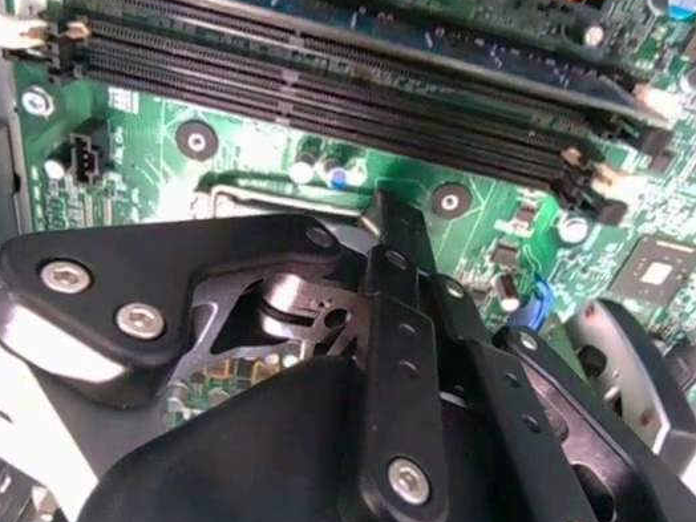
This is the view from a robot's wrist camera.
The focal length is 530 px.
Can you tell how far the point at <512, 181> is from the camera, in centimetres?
about 14.5 centimetres
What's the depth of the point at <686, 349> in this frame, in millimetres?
about 176 millimetres
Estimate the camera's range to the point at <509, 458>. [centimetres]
about 7.8 centimetres
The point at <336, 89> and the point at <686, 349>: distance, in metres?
about 0.146 metres
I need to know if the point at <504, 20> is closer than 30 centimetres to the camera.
yes
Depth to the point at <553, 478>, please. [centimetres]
about 7.7 centimetres
